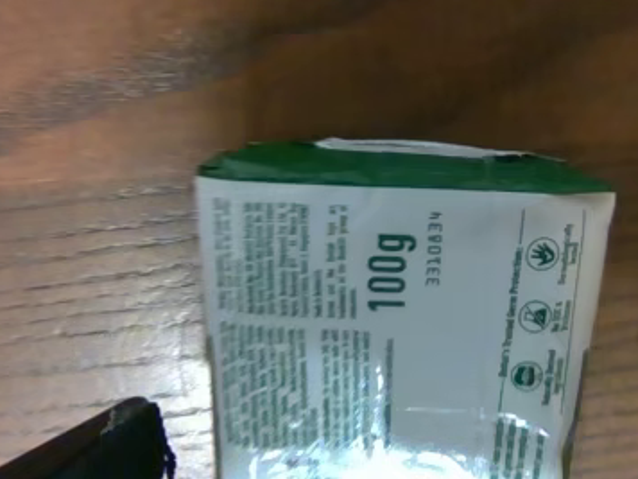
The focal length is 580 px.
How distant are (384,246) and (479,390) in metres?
0.024

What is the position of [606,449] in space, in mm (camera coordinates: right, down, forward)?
(57, 42, 108)

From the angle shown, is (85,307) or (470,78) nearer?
(470,78)

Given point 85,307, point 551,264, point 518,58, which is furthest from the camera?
point 85,307

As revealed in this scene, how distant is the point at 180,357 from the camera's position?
116 mm

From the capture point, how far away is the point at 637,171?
9.3cm

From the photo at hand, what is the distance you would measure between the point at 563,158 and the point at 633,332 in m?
0.036

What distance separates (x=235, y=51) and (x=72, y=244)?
0.047 meters

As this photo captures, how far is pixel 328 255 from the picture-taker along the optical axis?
7.5cm

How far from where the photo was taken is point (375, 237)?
73 mm

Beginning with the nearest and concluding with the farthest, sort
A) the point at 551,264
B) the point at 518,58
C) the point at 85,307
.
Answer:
the point at 551,264 → the point at 518,58 → the point at 85,307

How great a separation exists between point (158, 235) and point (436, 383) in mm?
59

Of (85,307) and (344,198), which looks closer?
(344,198)

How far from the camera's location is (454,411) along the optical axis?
7.8cm

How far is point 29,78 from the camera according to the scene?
10.6 cm

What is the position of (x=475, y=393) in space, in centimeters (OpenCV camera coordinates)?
(2.2, 2.1, 7.7)

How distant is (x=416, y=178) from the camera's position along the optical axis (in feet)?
0.251

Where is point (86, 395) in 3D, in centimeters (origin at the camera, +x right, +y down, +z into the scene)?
(-4.5, 3.1, 12.2)

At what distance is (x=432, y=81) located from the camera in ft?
0.312

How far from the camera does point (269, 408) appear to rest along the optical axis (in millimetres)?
83

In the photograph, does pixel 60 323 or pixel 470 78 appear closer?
pixel 470 78

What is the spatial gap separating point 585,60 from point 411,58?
0.029 meters

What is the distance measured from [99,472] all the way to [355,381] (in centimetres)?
3.5
